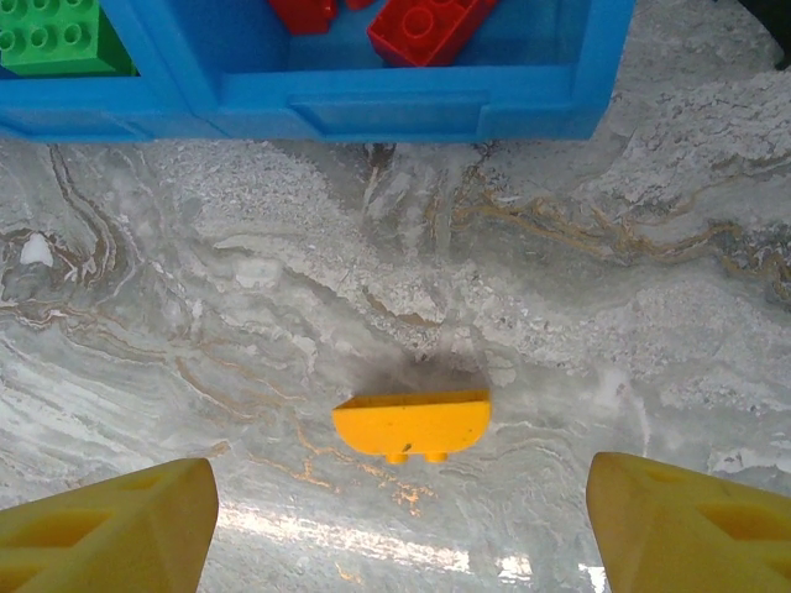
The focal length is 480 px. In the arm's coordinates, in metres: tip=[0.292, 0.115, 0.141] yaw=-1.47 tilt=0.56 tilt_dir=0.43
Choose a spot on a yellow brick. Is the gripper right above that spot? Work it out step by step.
Yellow brick: at (412, 424)
Spot straight below the gripper: (451, 409)
Offset right in the picture ≈ -0.016 m
Offset up in the picture ≈ -0.005 m
Picture right, in the arm's axes = (cos(yaw), sin(yaw)) = (cos(-1.47), sin(-1.47)) = (0.101, -0.995)
Picture up, in the arm's axes = (-sin(yaw), cos(yaw)) = (0.995, 0.101)
Move = offset right · picture right + offset up · picture up = -0.016 · (0.101, -0.995) + (-0.005) · (0.995, 0.101) = (-0.007, 0.015) m
Target = tip + move = (0.292, 0.115) + (-0.007, 0.015) = (0.285, 0.130) m
Length of the move = √((-0.007)² + 0.015²) = 0.017 m
Lined up (within 0.02 m)? 0.017 < 0.02, so yes
